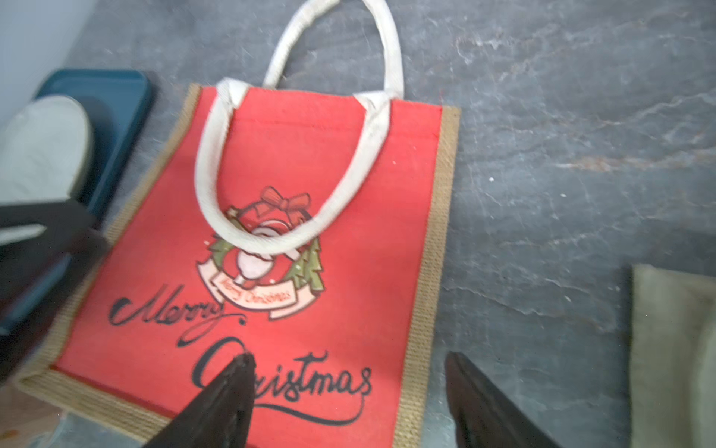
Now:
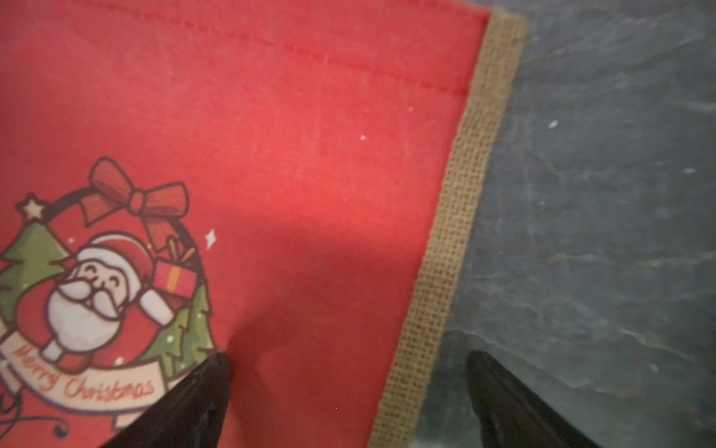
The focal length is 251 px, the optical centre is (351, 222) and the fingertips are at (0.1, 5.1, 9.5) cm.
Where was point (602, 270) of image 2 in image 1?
[529, 248]
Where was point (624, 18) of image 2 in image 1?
[517, 130]
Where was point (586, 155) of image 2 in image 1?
[510, 192]
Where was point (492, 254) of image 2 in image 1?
[469, 244]
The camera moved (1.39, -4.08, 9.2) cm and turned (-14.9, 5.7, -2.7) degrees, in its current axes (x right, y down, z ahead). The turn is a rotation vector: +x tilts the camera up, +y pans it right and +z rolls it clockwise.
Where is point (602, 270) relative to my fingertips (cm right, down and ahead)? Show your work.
In image 1: (529, 248)
Lens distortion: small
Corrected for the turn = (529, 248) rotated by (14.9, -5.7, 2.7) degrees = (494, 190)
Disparity in x = 494 - 602 = -108 px
Pixels from centre = 494 - 351 = 143 px
Depth = (focal length * move right - pixels from centre * move ahead) / disparity = (251 * 1.39 - 143 * 9.2) / (-108) = (348.89 - 1315.6) / (-108) = -966.71 / (-108) = 9.0 cm
Right of the camera ≈ 9.1 cm
Down from the camera ≈ 1.6 cm
Offset = (right, down, depth) - fingertips = (9.1, 1.6, 9.0) - (0.1, 5.1, 9.5) = (9.0, -3.5, -0.5) cm
Between the fingers? no
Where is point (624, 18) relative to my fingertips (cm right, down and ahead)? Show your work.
In image 1: (517, 130)
Lens distortion: small
Corrected for the turn = (517, 130) rotated by (14.9, -5.7, 2.7) degrees = (508, 64)
Disparity in x = 508 - 624 = -116 px
Pixels from centre = 508 - 351 = 157 px
Depth = (focal length * move right - pixels from centre * move ahead) / disparity = (251 * 1.39 - 157 * 9.2) / (-116) = (348.89 - 1444.4) / (-116) = -1095.51 / (-116) = 9.4 cm
Right of the camera ≈ 10.3 cm
Down from the camera ≈ -7.1 cm
Offset = (right, down, depth) - fingertips = (10.3, -7.1, 9.4) - (0.1, 5.1, 9.5) = (10.2, -12.2, -0.1) cm
Between the fingers? no
